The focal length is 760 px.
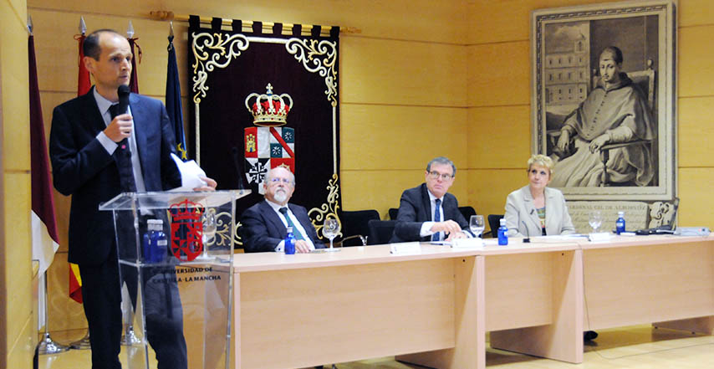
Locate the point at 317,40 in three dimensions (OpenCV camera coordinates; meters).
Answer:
(-0.35, -1.25, 6.64)

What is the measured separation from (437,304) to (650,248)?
1.63 metres

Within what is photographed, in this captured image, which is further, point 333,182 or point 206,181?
point 333,182

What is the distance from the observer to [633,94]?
6770 mm

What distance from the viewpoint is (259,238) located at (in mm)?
4285

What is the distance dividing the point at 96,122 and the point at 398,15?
4.92m

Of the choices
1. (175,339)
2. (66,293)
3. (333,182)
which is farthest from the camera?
(333,182)

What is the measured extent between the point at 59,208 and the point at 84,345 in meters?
1.00

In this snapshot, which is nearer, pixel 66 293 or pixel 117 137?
pixel 117 137

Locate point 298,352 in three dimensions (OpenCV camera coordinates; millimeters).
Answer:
(-292, 832, 3779)

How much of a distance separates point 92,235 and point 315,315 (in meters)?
1.51

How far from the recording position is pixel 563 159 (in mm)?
7051

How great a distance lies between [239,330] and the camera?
3.57 m

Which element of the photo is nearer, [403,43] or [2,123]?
[2,123]

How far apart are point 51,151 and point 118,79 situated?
34 centimetres

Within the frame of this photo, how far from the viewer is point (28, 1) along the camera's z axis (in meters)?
5.52

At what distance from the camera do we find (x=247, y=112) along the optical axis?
627cm

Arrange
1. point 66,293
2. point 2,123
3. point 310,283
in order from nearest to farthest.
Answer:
point 2,123
point 310,283
point 66,293

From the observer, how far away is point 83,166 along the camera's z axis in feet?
8.34

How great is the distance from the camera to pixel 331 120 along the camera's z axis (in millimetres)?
6719

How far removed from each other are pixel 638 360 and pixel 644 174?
2.63m

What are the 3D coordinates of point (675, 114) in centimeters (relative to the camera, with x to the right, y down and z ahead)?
(277, -61, 664)

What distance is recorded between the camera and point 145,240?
7.86 feet
